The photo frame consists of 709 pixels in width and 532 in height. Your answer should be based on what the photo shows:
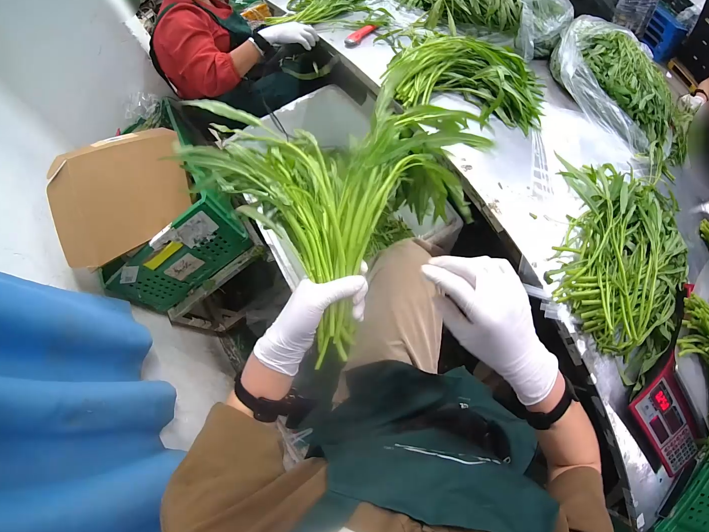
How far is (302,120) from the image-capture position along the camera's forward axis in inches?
35.85

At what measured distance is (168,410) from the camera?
0.51 meters

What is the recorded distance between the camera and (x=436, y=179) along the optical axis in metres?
0.42

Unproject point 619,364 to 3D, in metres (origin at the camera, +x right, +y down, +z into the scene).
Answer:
(0.498, 0.180, 0.394)

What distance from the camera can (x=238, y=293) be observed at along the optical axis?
1.48 metres

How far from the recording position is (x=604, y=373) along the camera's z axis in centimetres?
39.4

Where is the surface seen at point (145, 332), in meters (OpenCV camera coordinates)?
(-0.471, 0.147, 0.565)

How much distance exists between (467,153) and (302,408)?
0.55 m

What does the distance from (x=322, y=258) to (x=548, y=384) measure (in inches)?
11.26

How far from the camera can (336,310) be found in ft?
1.11

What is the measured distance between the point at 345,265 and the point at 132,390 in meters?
0.45

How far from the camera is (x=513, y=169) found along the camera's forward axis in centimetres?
53.6

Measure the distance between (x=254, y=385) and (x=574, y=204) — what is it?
25.11 inches

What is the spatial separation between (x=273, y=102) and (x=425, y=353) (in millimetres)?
887

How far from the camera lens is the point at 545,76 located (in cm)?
63.8

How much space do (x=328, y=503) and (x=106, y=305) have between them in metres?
0.67

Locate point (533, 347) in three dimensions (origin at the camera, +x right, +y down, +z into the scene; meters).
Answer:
(0.180, 0.081, 0.264)

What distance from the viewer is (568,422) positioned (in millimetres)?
260

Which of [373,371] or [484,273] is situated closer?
[484,273]
